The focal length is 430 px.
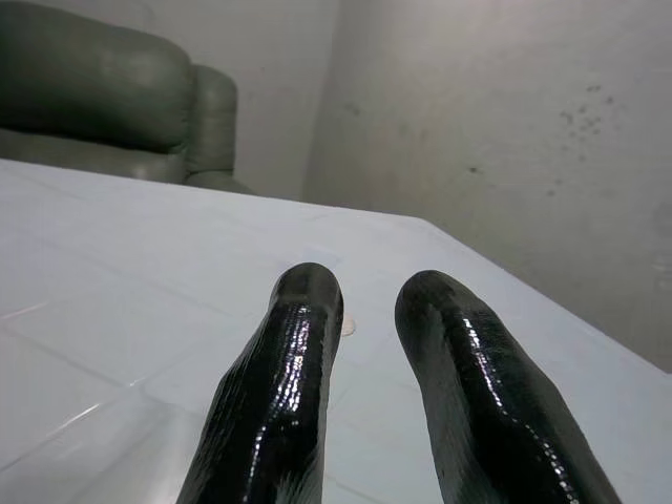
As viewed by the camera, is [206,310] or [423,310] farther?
[206,310]

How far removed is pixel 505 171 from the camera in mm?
912

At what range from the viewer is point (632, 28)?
0.79 meters

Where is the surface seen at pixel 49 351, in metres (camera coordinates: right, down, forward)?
(-0.192, 0.065, 0.281)

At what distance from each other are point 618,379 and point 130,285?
512 mm

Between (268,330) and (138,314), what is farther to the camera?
(138,314)

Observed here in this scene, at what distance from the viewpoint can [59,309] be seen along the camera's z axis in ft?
1.06

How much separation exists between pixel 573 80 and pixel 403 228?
44.1 centimetres

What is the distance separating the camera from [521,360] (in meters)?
0.07

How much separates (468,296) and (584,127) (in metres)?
0.89

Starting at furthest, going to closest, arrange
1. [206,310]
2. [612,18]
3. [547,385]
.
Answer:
1. [612,18]
2. [206,310]
3. [547,385]

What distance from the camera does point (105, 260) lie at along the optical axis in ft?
1.34

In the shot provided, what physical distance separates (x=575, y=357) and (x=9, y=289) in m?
0.56

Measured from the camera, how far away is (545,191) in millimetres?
851

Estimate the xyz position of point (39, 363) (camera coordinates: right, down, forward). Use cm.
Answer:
(-19.1, 7.0, 27.0)

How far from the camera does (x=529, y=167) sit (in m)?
0.87

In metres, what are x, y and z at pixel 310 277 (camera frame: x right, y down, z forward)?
(-0.006, 0.005, 0.091)

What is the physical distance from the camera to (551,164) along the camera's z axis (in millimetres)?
845

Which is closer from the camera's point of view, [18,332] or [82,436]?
[82,436]

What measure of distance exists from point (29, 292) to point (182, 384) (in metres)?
0.16

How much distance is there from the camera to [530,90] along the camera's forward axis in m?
0.88

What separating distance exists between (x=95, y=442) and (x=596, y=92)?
938 millimetres

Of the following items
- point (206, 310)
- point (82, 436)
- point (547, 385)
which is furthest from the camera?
point (206, 310)
